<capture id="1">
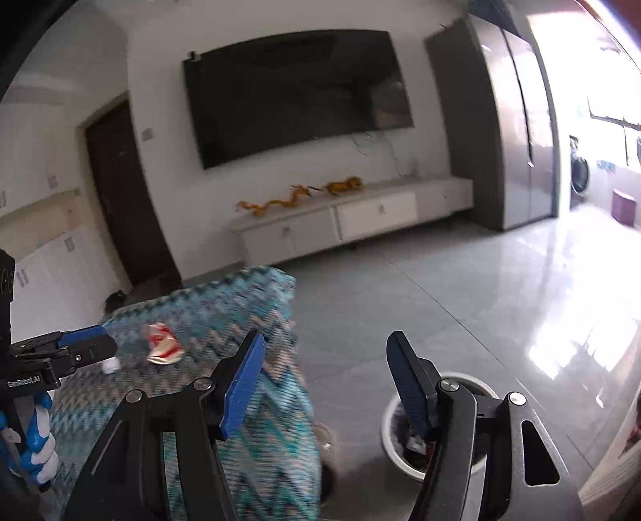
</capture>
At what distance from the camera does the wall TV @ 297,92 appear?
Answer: roughly 1.33 metres
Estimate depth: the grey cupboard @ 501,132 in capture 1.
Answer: roughly 1.17 metres
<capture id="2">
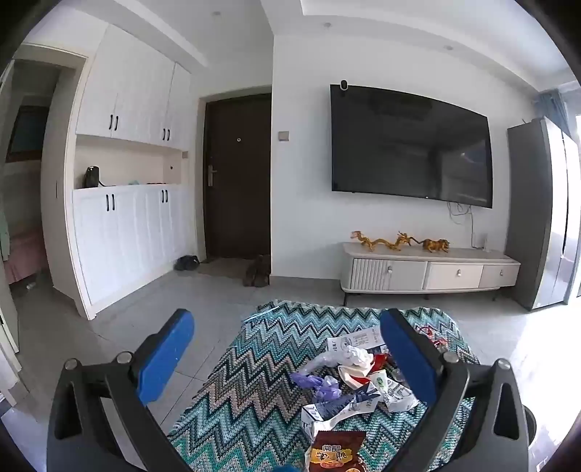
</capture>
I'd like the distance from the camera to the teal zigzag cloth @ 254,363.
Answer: roughly 0.41 metres
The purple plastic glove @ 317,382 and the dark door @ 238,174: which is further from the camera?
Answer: the dark door
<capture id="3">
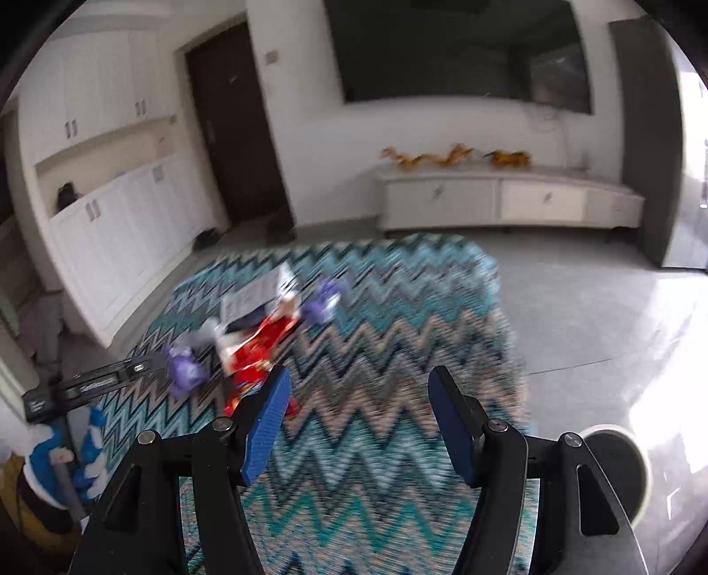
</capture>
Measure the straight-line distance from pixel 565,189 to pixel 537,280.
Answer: roughly 0.60 metres
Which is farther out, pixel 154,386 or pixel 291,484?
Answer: pixel 154,386
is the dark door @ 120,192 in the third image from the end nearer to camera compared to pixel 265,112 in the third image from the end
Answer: no
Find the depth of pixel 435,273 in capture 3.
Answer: roughly 0.41 metres
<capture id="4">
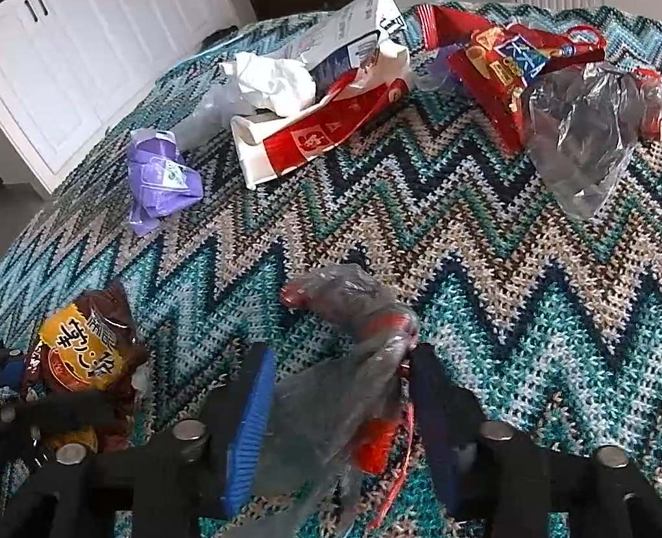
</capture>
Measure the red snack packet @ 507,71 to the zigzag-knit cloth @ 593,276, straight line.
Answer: roughly 0.11 metres
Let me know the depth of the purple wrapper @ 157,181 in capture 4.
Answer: roughly 0.21 metres
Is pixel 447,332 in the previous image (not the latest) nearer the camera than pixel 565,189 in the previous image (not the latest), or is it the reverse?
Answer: pixel 447,332 in the previous image (not the latest)
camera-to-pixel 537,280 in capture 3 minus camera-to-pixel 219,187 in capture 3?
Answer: roughly -1.21 metres
